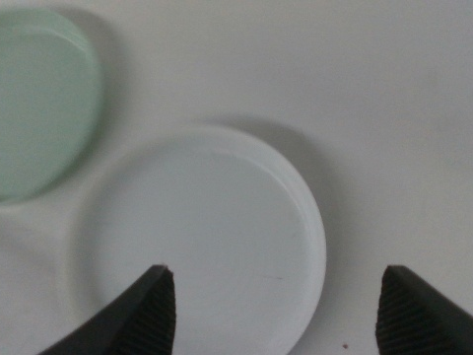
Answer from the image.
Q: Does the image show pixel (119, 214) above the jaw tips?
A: Yes
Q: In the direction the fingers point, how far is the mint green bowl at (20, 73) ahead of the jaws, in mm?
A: 312 millimetres
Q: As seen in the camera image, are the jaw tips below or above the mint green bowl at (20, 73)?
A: Below
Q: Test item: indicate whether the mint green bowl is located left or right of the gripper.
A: Left
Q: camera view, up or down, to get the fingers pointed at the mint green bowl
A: Up
